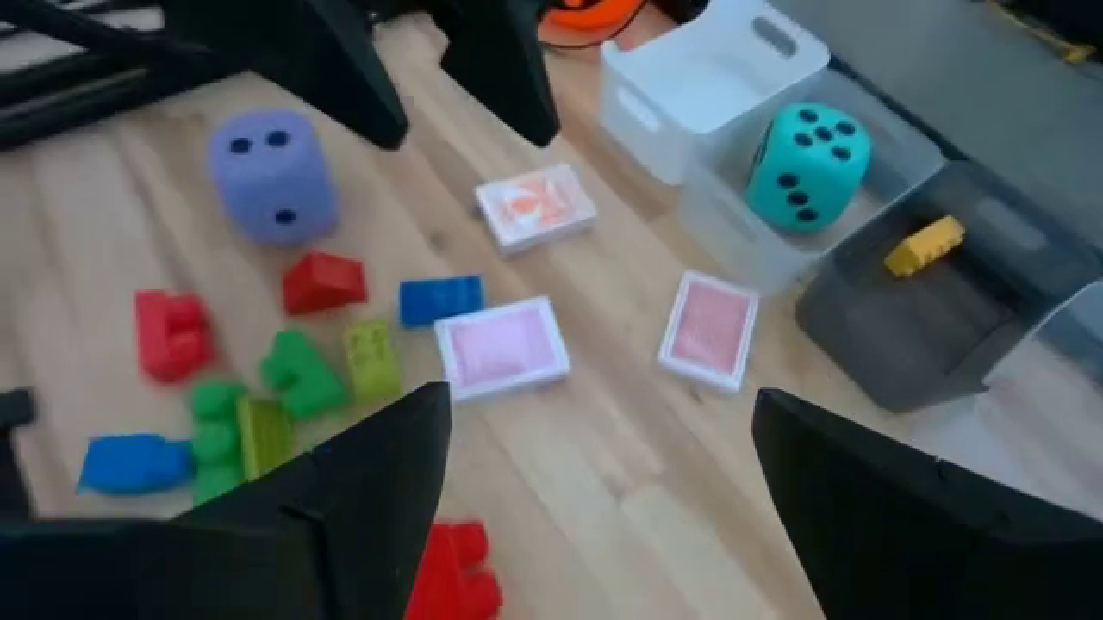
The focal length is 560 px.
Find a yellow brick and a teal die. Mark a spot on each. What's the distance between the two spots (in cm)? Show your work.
Yellow brick: at (928, 245), depth ≈ 48.4 cm
Teal die: at (810, 147), depth ≈ 46.1 cm
Difference across the image ≈ 13.8 cm
Depth difference = 48.4 − 46.1 = 2.3 cm
Straight-line distance = √(difference across the image² + depth difference²) = √(13.8² + 2.3²) = 14.0 cm
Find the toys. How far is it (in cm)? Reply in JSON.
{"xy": [373, 360], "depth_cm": 41.4}
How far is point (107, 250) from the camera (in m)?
0.462
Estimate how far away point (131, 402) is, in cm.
40.5
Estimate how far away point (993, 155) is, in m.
0.520
